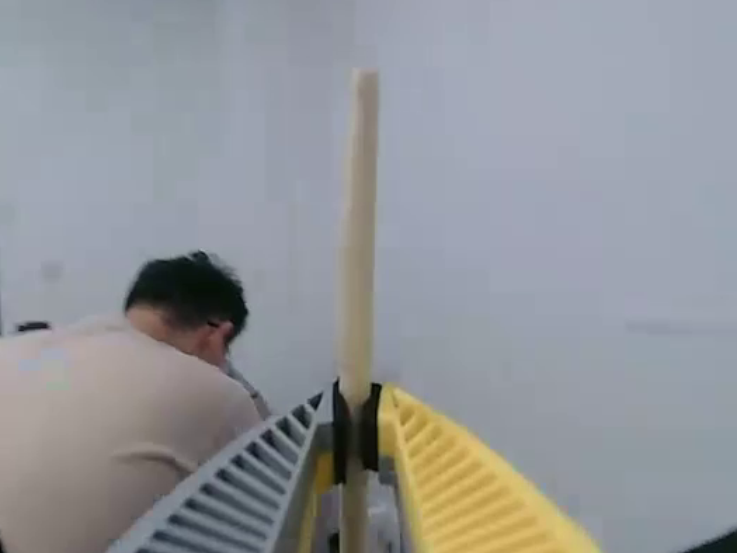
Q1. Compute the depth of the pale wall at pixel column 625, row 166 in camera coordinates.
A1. 81 centimetres

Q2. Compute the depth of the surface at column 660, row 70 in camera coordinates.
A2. 77 centimetres

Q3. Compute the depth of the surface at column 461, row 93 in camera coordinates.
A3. 108 centimetres

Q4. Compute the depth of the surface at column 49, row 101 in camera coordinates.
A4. 165 centimetres

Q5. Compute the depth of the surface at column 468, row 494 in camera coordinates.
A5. 10 centimetres

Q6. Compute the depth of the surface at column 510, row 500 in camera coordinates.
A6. 9 centimetres

